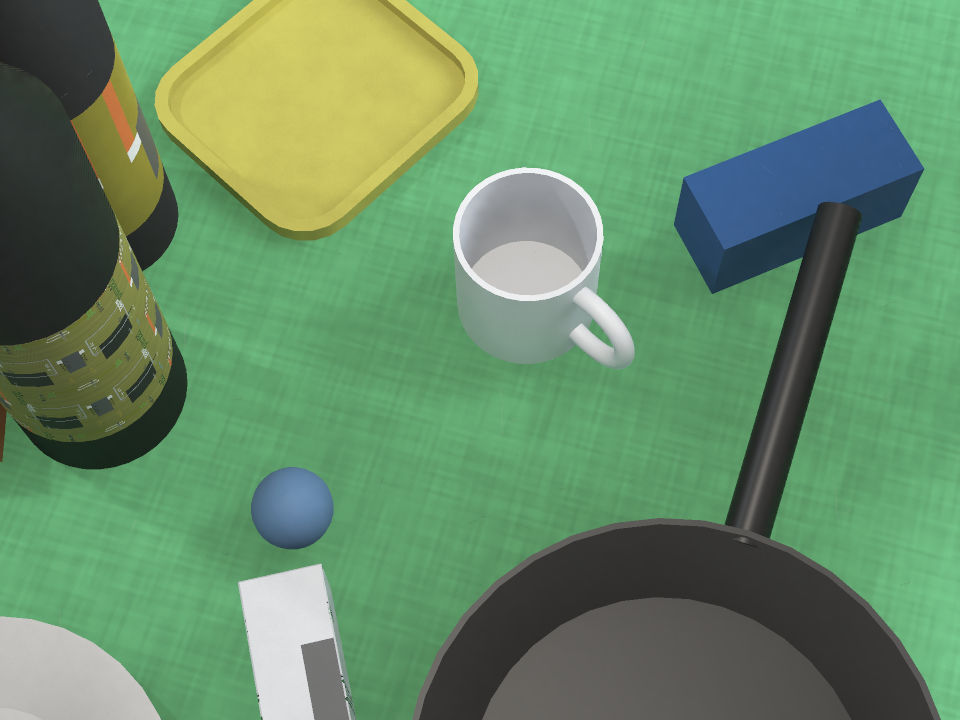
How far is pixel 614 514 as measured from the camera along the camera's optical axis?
77.6 cm

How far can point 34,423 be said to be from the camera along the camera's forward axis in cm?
73.5

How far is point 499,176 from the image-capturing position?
30.14 inches

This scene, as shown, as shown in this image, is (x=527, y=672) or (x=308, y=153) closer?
(x=527, y=672)

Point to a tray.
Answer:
(316, 105)

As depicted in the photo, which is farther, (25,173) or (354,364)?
(354,364)

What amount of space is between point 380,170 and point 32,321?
26.0 centimetres

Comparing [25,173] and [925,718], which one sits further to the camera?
[925,718]

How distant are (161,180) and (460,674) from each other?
11.64 inches

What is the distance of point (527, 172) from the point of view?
2.514 feet

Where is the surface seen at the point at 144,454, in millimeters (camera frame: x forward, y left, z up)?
(791, 170, -48)

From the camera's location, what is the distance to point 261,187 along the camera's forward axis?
848 millimetres

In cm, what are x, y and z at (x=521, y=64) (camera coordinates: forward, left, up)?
(88.1, -2.3, 16.6)

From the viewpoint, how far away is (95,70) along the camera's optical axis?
0.69 m

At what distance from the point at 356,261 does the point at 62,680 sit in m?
0.26

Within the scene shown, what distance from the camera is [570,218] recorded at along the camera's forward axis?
2.595 feet

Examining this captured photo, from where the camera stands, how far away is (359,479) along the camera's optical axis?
2.575ft

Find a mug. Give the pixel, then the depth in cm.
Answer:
(534, 256), 82.8 cm

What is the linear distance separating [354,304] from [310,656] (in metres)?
0.20
